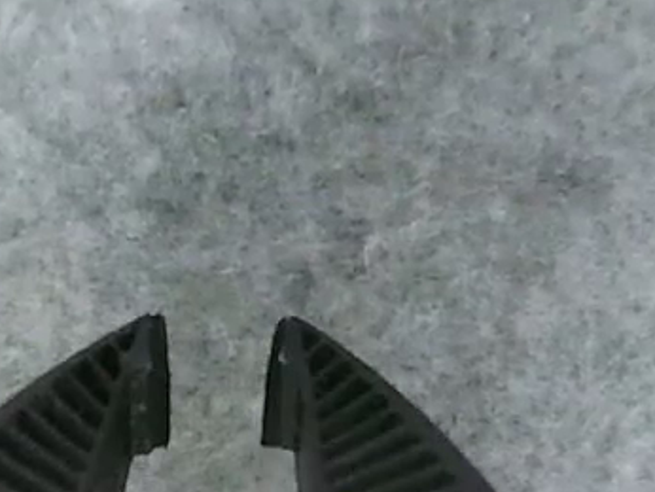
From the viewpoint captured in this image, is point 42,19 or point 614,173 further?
point 614,173

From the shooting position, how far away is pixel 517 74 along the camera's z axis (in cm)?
14.4

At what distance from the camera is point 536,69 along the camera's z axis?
14.4 centimetres

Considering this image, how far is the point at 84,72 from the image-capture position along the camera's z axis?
131mm

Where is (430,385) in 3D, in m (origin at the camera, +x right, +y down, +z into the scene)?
(0.017, 0.023, 0.148)

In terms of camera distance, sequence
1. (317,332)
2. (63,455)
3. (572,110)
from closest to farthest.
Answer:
1. (63,455)
2. (317,332)
3. (572,110)

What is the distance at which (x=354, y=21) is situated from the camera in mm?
138

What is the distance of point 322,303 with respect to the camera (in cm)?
14.3

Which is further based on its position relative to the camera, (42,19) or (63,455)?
(42,19)

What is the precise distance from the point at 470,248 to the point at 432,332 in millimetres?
15

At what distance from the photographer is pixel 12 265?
13.3cm

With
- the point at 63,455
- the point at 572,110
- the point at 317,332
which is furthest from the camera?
the point at 572,110

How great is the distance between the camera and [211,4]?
133mm

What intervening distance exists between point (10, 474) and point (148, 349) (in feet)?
0.095

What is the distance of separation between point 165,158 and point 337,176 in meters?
0.028

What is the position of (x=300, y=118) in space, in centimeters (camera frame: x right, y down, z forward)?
(-0.4, -2.1, 13.8)

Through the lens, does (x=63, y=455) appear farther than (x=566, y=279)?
No

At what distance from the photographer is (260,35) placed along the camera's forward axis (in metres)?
0.135

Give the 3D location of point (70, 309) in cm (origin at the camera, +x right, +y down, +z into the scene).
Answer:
(-4.2, 1.0, 13.6)

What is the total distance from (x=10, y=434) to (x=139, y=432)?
0.020m

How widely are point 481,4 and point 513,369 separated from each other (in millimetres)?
61

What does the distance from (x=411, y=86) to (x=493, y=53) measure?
0.57 inches

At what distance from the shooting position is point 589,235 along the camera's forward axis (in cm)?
15.0
